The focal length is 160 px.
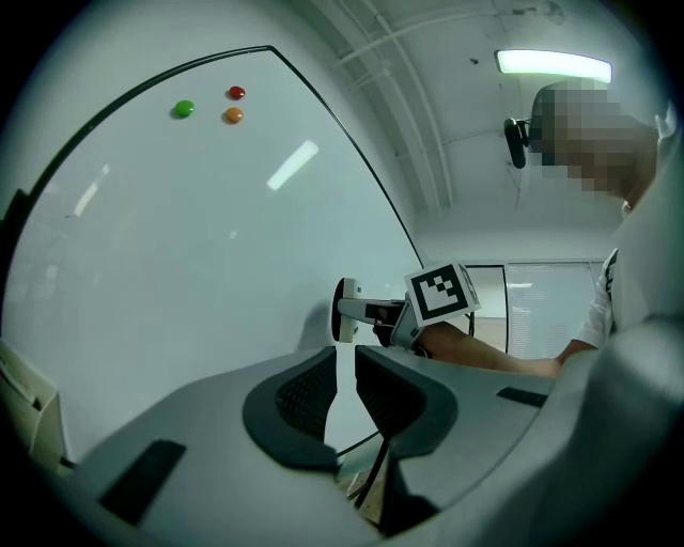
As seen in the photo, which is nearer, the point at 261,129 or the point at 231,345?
the point at 231,345

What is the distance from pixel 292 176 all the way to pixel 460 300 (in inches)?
12.61

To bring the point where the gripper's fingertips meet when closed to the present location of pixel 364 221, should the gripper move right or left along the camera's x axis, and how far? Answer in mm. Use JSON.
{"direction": "right", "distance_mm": 50}

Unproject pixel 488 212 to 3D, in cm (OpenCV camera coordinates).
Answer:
(225.6, -91.5, 194.0)

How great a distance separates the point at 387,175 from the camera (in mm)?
1697

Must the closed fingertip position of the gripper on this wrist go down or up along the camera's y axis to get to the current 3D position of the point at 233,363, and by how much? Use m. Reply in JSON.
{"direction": "down", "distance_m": 0.076}

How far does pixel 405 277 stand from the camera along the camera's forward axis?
18.8 cm

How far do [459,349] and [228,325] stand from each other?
0.295m

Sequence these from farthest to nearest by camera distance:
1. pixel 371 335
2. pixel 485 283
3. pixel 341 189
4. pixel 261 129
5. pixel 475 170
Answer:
1. pixel 485 283
2. pixel 475 170
3. pixel 371 335
4. pixel 341 189
5. pixel 261 129

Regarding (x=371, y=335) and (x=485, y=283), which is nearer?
(x=371, y=335)

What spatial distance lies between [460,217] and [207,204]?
298.7cm

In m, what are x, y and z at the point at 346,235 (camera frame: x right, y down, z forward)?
(0.005, -0.084, 0.380)

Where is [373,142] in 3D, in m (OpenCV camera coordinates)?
(0.306, -1.356, 1.432)

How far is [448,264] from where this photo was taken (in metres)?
0.167

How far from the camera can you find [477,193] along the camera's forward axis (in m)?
2.026

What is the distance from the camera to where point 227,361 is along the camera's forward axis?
17.3 centimetres

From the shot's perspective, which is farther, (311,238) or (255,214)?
(311,238)

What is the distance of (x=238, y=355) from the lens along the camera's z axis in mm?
187

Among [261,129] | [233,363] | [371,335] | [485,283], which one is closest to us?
[233,363]

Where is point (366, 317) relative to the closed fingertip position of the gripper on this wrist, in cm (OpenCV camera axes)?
(2.2, 1.3, 10.9)

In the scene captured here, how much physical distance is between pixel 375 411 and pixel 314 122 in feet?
1.653

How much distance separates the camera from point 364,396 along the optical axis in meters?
0.095

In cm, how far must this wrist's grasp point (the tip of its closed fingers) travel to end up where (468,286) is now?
14.3

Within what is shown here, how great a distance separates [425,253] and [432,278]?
244.1 cm

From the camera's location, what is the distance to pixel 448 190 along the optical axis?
6.868ft

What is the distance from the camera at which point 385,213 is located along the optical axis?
554mm

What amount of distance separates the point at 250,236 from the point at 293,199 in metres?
0.106
